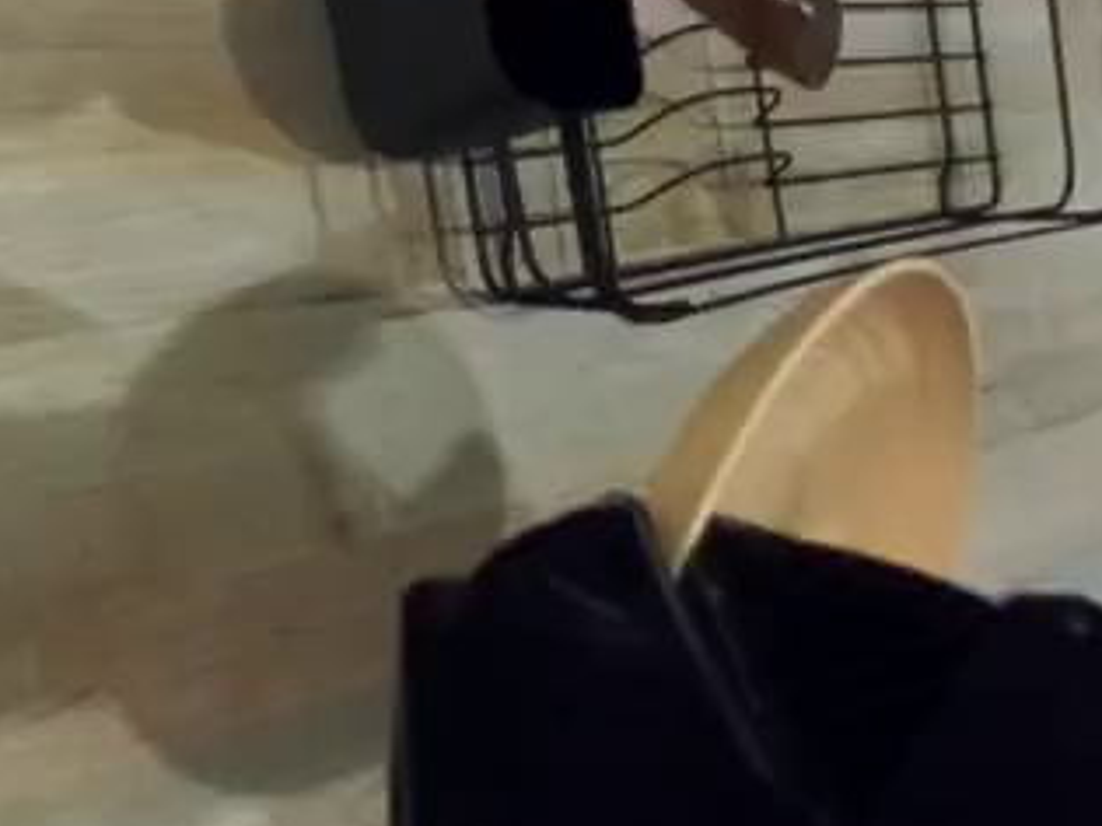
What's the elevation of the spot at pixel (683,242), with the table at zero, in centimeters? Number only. 0
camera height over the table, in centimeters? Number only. 40
